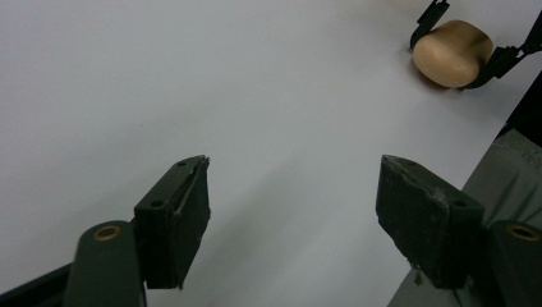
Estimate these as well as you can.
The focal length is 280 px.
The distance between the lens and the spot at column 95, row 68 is 17.9 cm.
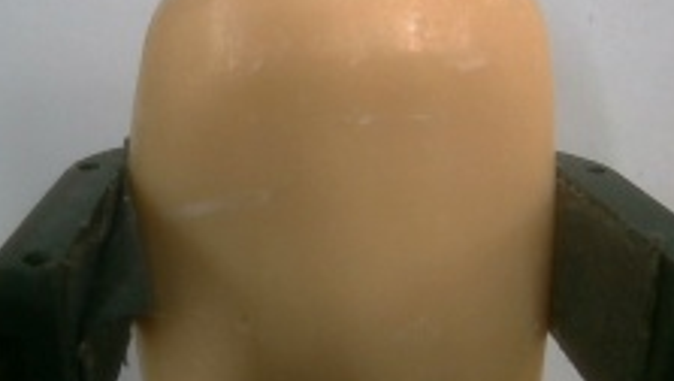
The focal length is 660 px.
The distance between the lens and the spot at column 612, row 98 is 12.8 cm.
